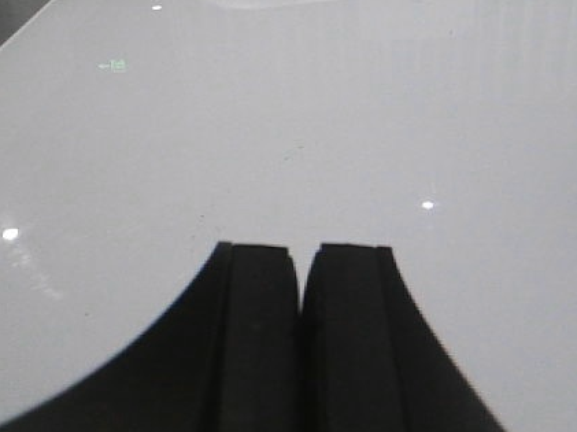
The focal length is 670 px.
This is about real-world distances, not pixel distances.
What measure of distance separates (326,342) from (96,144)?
0.466 metres

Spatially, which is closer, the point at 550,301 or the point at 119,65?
the point at 550,301

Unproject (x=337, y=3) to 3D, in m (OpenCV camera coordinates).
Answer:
(0.056, -0.240, 0.741)

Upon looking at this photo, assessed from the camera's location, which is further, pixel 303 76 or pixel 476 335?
pixel 303 76

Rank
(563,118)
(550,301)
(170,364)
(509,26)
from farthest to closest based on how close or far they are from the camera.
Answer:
(509,26)
(563,118)
(550,301)
(170,364)

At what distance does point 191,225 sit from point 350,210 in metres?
0.099

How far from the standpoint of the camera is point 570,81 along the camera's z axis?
0.526 m

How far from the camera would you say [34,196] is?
0.468m

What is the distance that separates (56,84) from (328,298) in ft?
1.942

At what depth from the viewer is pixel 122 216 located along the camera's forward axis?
437 mm

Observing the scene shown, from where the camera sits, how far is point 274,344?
8.8cm

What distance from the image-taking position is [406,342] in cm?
8.7

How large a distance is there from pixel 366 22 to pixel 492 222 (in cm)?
35.8

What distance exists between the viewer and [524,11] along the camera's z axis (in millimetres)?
661

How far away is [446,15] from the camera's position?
67.6cm

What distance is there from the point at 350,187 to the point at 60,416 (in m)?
0.375

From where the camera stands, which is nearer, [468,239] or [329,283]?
[329,283]

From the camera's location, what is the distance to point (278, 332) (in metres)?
0.090

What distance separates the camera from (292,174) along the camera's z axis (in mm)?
457

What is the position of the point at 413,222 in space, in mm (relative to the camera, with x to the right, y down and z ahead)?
(74, 4, 400)

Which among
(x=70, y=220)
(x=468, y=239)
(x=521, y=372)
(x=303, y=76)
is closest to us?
(x=521, y=372)

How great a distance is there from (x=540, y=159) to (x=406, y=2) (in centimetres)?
34.8

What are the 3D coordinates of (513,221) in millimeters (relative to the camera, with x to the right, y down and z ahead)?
(131, 3, 392)
